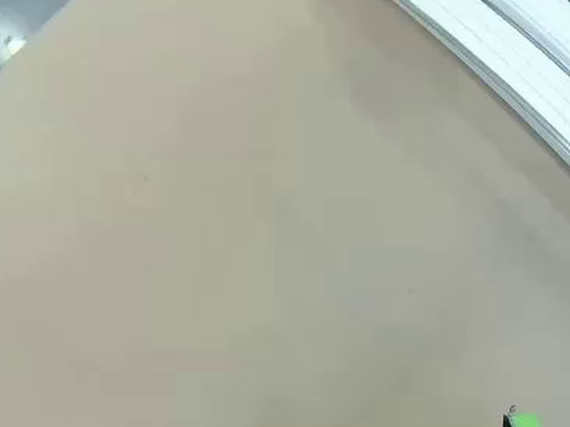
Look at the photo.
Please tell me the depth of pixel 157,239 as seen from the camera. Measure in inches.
10.8 in.
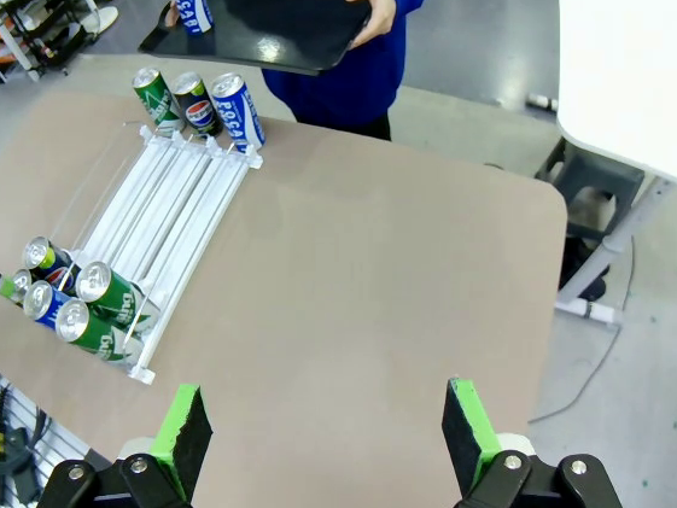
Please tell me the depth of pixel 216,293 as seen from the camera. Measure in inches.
23.1 in.
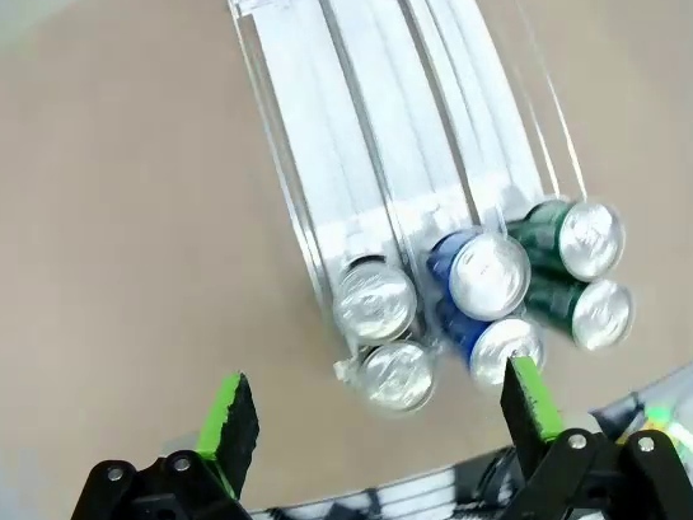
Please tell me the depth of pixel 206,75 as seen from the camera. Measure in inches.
15.9 in.
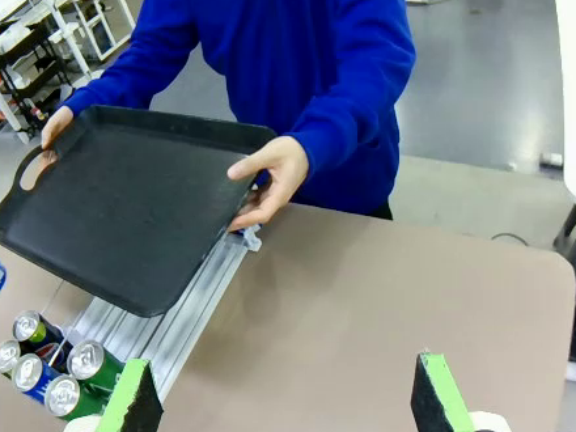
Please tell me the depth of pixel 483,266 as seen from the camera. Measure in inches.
24.6 in.
